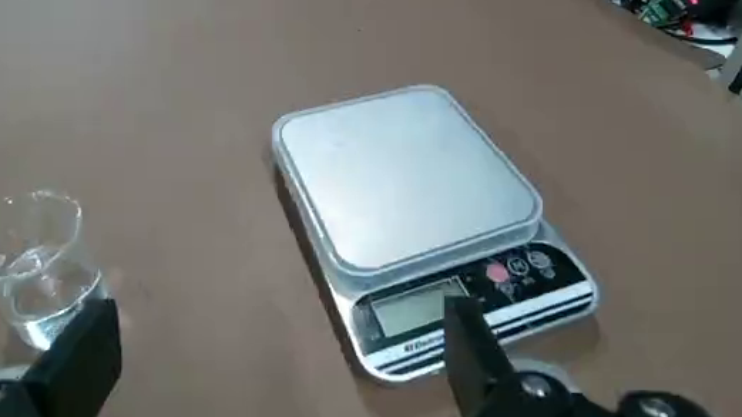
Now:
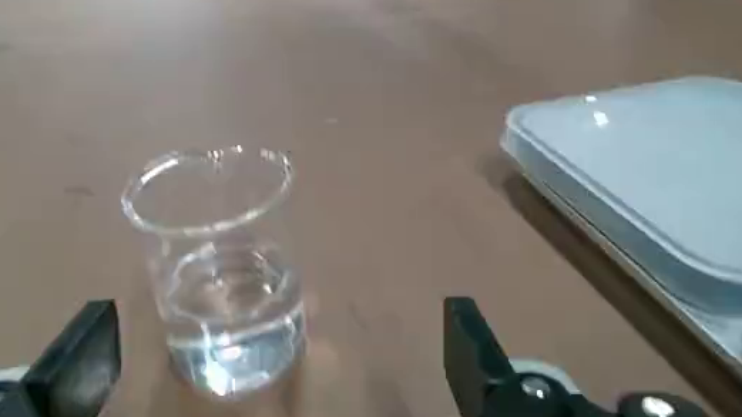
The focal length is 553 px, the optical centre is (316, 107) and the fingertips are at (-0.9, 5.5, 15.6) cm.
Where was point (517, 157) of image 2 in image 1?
[277, 159]
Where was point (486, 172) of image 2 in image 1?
[265, 160]
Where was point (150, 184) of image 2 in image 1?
out of view
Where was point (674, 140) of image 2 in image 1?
[376, 155]
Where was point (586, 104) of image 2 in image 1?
[333, 116]
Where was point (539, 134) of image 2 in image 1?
[289, 145]
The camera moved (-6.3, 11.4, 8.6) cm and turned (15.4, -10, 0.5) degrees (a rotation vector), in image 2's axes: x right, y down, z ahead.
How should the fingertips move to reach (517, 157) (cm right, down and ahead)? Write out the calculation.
Match in image 1: (277, 159)
Lens distortion: small
Without the rotation = (277, 159) rotated by (-15.4, 10, -0.5) degrees = (376, 317)
Disparity in y = 317 - 157 = 160 px
Pixels from centre = 317 - 107 = 210 px
Depth = (focal length * move down - pixels from centre * move ahead) / disparity = (553 * 11.4 - 210 * 8.6) / 160 = (6304.2 - 1806) / 160 = 4498.2 / 160 = 28.1 cm
Right of the camera = (x - centre x) * depth / focal length = (517 - 316) * 28.1 / 553 = 10.2 cm
Down from the camera = (y - centre y) * depth / focal length = (157 - 107) * 28.1 / 553 = 2.5 cm
From the fingertips = (right, down, depth) - fingertips = (10.2, 2.5, 28.1) - (-0.9, 5.5, 15.6) = (11.1, -3.0, 12.5) cm
Would closing now pinch that exact spot? no
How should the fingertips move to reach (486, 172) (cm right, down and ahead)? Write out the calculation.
Match in image 1: (265, 160)
Lens distortion: small
Without the rotation = (265, 160) rotated by (-15.4, 10, -0.5) degrees = (363, 318)
Disparity in y = 318 - 172 = 146 px
Pixels from centre = 318 - 107 = 211 px
Depth = (focal length * move down - pixels from centre * move ahead) / disparity = (553 * 11.4 - 211 * 8.6) / 146 = (6304.2 - 1814.6) / 146 = 4489.6 / 146 = 30.8 cm
Right of the camera = (x - centre x) * depth / focal length = (486 - 316) * 30.8 / 553 = 9.5 cm
Down from the camera = (y - centre y) * depth / focal length = (172 - 107) * 30.8 / 553 = 3.6 cm
From the fingertips = (right, down, depth) - fingertips = (9.5, 3.6, 30.8) - (-0.9, 5.5, 15.6) = (10.4, -1.9, 15.2) cm
Would closing now pinch that exact spot? no
